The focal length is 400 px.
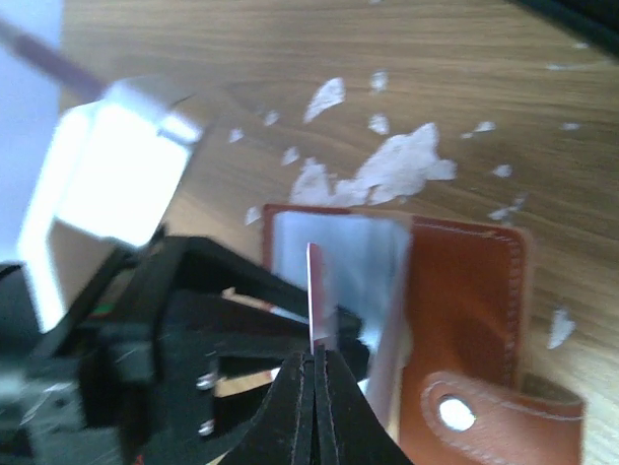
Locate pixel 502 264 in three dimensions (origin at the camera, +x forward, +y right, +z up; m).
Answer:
(0.147, 0.072, -0.012)

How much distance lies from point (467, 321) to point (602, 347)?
4.4cm

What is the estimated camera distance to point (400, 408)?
179 mm

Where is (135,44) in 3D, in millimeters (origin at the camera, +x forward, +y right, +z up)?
(333, -146, 158)

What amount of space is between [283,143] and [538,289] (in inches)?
5.67

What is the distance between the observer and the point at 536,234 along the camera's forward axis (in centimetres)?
13.9

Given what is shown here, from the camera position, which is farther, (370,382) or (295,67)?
(295,67)

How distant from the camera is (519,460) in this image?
0.474ft

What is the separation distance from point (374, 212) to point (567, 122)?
8.2 cm

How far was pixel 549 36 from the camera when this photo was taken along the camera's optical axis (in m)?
0.133

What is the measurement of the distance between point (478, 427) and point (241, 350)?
0.329ft

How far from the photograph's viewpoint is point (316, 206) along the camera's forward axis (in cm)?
20.7

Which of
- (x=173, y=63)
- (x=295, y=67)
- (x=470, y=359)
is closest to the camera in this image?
(x=470, y=359)

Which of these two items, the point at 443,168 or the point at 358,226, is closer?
the point at 443,168

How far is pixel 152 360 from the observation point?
0.372ft

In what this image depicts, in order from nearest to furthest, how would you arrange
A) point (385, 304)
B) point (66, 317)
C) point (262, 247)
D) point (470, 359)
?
point (66, 317), point (470, 359), point (385, 304), point (262, 247)

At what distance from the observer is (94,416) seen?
108 mm

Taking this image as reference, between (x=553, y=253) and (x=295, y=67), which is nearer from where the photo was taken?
(x=553, y=253)

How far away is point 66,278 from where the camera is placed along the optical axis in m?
0.119

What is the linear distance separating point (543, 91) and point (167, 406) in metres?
0.163

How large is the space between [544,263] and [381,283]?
2.64 inches

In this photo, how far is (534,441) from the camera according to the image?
0.140 m

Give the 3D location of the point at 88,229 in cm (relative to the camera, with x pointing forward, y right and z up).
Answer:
(11.2, -6.2, 0.1)
